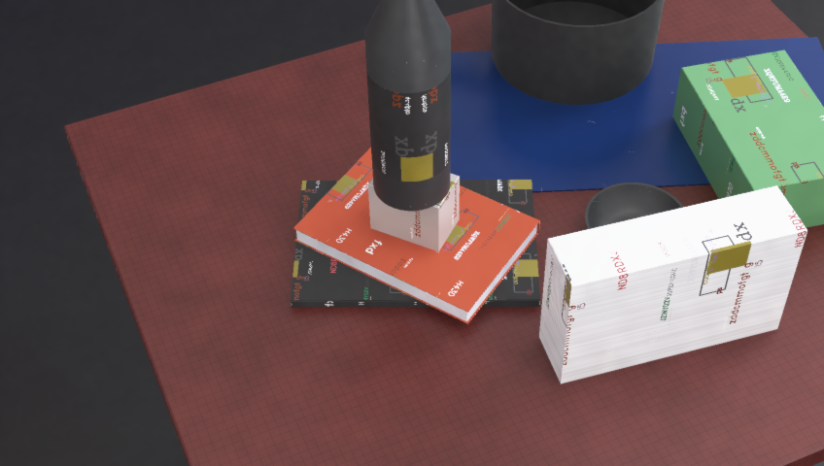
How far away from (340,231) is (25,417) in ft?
2.859

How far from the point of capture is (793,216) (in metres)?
1.157

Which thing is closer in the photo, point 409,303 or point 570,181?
point 409,303

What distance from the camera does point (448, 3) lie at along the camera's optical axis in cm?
263.2

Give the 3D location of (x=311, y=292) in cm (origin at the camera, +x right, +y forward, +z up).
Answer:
(-10.0, 127.8, -6.0)

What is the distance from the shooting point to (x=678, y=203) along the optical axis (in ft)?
4.366

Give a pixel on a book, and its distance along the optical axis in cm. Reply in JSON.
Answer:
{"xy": [413, 265], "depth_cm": 127.4}

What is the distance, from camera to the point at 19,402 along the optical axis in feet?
6.463

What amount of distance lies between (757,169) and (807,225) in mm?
95

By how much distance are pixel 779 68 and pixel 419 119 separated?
0.475 metres

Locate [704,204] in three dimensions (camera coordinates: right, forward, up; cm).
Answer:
(26.8, 116.9, 2.6)

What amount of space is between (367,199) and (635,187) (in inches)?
11.17

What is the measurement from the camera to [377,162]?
1.212 metres

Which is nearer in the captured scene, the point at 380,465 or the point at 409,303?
the point at 380,465

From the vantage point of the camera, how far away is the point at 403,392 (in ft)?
3.961

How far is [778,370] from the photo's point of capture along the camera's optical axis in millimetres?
1217

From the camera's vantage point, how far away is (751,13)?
1589 millimetres

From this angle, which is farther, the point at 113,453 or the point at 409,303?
the point at 113,453
